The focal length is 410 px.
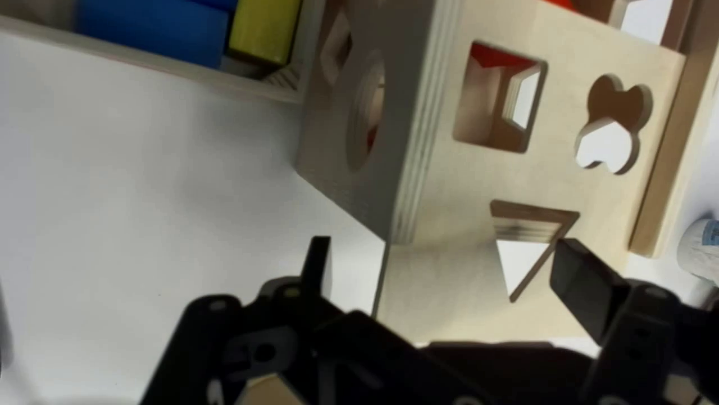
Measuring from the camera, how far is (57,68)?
0.20 m

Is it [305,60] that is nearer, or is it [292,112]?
[305,60]

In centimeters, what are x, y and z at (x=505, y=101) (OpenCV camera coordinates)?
(8.6, -6.1, 24.6)

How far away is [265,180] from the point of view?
0.25 m

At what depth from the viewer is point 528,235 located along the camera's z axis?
6.65 inches

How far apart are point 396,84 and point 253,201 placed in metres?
0.14

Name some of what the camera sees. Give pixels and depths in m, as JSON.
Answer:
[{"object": "lid", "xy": [533, 179], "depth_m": 0.160}, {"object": "worktop", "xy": [140, 225], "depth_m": 0.231}]

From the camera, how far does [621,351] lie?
0.279 ft

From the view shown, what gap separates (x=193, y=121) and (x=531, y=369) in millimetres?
206

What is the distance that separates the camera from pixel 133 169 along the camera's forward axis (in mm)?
222

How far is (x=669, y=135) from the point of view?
0.17 metres

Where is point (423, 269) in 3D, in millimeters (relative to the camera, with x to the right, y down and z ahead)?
(22, 24, 151)

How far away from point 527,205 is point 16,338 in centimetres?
26.9

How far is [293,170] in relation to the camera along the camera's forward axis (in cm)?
25.4

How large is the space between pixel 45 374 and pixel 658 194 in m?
0.33

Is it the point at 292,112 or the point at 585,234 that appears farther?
the point at 292,112

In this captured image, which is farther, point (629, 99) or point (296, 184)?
point (296, 184)

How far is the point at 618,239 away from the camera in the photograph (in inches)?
7.29
